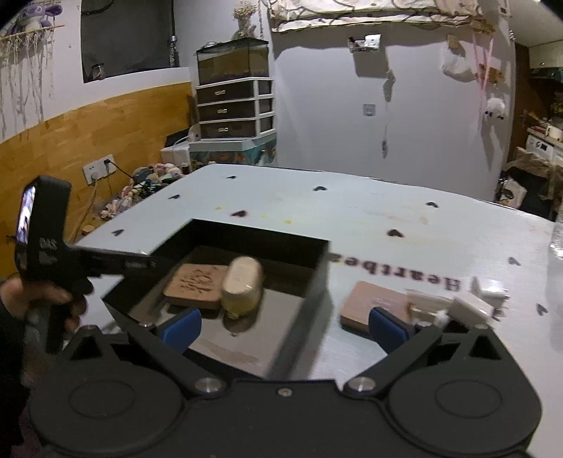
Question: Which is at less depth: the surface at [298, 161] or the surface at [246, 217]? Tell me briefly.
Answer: The surface at [246, 217], I think.

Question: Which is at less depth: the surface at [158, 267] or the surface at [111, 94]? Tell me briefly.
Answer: The surface at [158, 267], I think.

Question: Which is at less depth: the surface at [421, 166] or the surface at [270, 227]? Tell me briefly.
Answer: The surface at [270, 227], I think.

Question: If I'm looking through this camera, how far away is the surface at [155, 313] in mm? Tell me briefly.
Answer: About 278 millimeters.

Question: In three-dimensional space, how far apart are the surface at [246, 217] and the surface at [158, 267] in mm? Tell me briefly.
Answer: Just about 217 millimeters.

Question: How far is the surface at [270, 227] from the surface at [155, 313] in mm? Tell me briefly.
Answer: Best guess: 234 millimeters.

